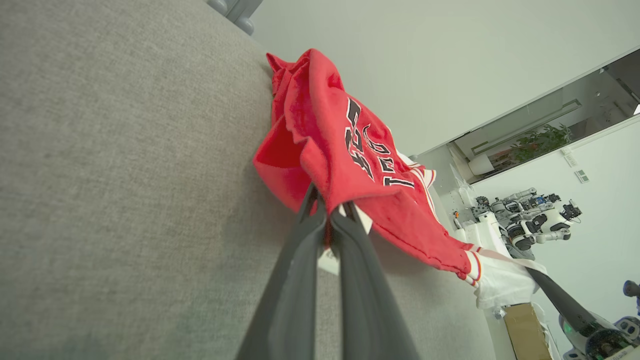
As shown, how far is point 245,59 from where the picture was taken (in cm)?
24.7

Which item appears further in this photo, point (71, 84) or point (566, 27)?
point (566, 27)

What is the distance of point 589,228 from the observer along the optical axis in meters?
2.645

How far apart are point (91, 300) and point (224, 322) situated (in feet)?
0.196

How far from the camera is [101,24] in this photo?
14.5 centimetres

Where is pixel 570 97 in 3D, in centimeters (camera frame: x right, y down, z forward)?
(395.0, -119.0, 369.5)

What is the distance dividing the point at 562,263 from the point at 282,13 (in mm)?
3824

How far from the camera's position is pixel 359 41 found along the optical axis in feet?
2.073

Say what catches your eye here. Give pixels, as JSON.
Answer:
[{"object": "garment", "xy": [340, 159]}]

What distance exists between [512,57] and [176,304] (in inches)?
40.61

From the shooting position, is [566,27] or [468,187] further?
[468,187]

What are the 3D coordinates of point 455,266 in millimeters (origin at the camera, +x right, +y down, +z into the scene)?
(147, 102, 264)

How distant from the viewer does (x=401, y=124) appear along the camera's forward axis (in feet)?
3.168

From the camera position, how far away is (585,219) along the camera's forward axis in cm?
271.4

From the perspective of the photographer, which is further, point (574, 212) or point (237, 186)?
point (574, 212)

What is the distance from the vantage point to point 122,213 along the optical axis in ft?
0.370

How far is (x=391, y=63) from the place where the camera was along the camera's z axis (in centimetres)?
70.8

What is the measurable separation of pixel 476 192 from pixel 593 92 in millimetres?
2391
